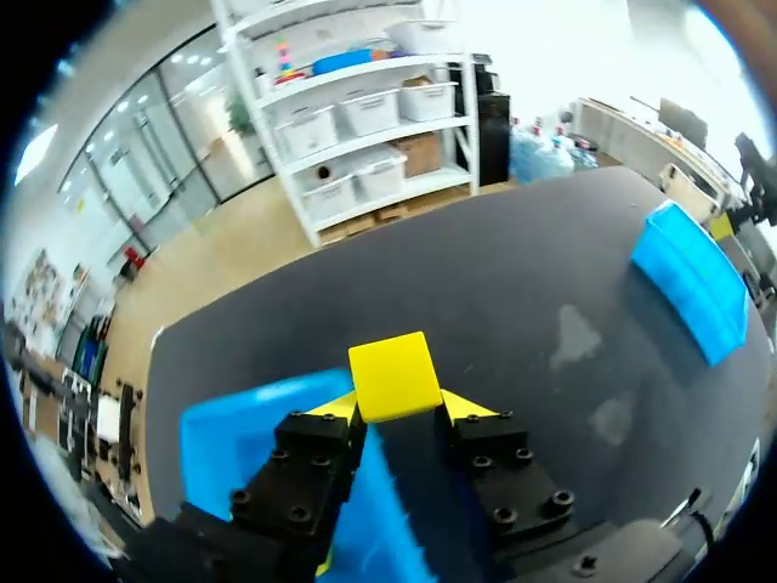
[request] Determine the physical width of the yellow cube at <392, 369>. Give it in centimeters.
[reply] 3
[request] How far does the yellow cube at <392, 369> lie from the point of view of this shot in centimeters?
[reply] 10
